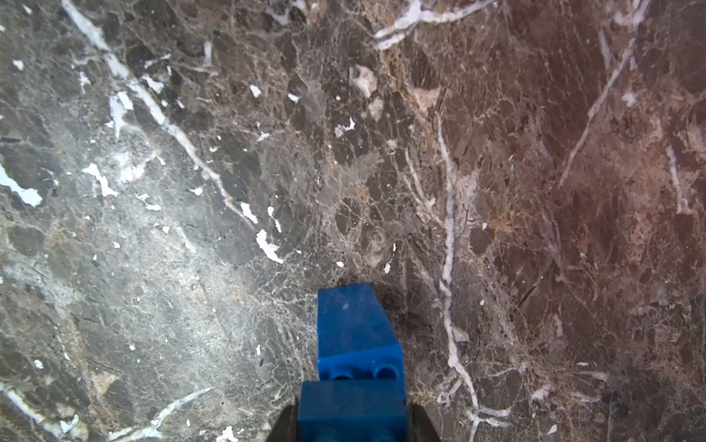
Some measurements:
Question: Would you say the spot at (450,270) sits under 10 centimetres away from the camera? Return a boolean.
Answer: false

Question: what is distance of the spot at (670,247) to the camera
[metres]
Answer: 0.206

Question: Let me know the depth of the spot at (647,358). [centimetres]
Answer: 21.4

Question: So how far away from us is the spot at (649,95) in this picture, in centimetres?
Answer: 19.3

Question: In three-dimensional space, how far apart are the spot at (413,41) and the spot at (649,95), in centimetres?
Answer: 14.9

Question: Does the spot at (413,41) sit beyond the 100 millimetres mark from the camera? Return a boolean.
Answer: true

